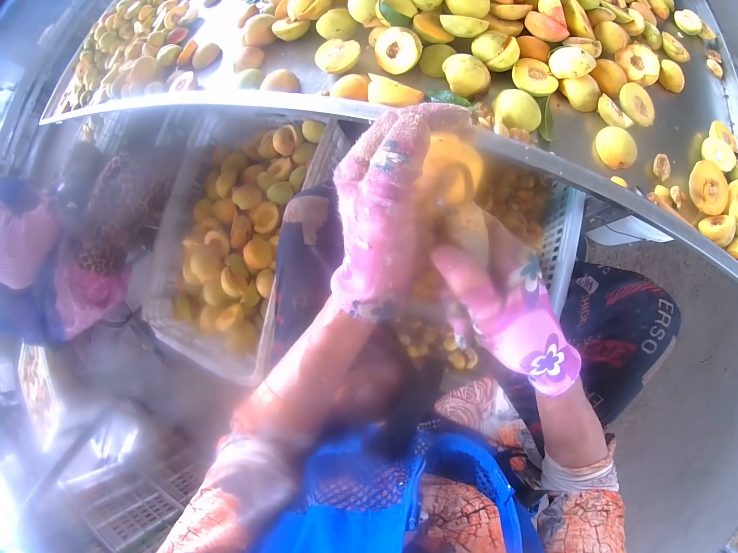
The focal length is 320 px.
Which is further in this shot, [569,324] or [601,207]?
[601,207]

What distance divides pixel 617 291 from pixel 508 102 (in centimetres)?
24.7

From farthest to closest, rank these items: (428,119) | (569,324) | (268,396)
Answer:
(569,324) → (268,396) → (428,119)

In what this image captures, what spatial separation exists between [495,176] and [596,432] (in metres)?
0.526

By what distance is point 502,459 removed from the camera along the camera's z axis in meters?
0.293

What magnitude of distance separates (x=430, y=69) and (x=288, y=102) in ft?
0.602

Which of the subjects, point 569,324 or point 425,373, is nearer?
point 569,324

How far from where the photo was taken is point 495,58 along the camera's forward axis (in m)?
0.301

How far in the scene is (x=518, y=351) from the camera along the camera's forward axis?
186mm

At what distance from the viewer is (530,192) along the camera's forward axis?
0.577 m

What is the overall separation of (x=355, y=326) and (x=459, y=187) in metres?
0.122

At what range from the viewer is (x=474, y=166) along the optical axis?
0.612ft

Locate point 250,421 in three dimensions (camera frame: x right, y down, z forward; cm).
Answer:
(-11.6, 13.5, 26.7)

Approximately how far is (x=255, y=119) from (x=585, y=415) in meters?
0.784

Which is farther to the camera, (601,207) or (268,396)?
(601,207)

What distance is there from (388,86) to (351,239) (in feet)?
0.695

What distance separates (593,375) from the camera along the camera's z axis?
0.250 meters

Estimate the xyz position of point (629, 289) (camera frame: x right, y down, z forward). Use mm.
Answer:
(266, 11, 248)

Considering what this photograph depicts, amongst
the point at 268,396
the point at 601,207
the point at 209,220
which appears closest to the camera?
the point at 268,396

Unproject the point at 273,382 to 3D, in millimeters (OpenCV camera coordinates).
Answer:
(-88, 94, 269)

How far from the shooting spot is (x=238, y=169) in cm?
62.7

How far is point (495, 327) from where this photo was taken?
0.185 m

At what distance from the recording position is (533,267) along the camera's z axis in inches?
7.30
